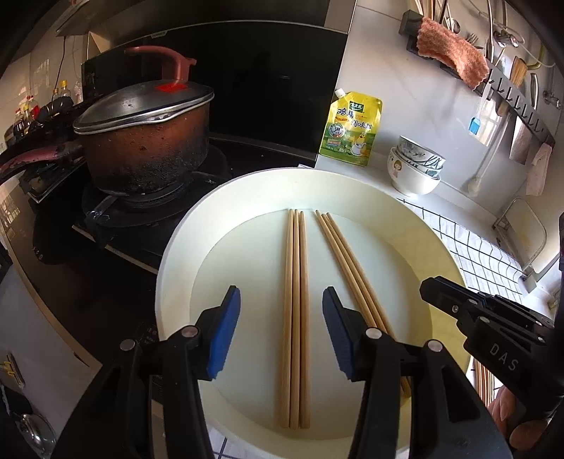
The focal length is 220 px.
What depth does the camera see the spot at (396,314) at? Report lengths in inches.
7.8 inches
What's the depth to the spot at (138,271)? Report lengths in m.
0.208 metres
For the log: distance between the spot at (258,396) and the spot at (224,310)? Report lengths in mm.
94 millimetres
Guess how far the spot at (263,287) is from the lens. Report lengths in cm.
19.9 centimetres
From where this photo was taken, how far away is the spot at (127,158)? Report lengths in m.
0.168 metres
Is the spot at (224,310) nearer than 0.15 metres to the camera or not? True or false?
true
